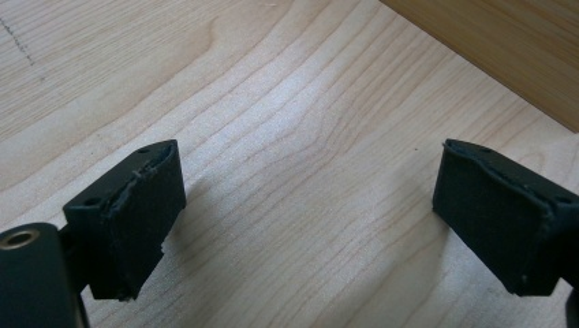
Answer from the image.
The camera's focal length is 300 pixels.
### As seen in the photo, which lies farther from the camera: the spot at (470, 119) or the spot at (290, 265)?
The spot at (470, 119).

### How far does the spot at (63, 114) lie from the point of view of this shot?
4.4 inches.

### Let me know the depth of the spot at (307, 185).
4.0 inches.

### Estimate how far from the lens the spot at (475, 74) is.
4.8 inches.

### Tell me how far into the scene the spot at (129, 84) sits, measured from the camera.
4.6 inches.

### At what distance from the camera does the spot at (541, 161) appear?
4.2 inches.

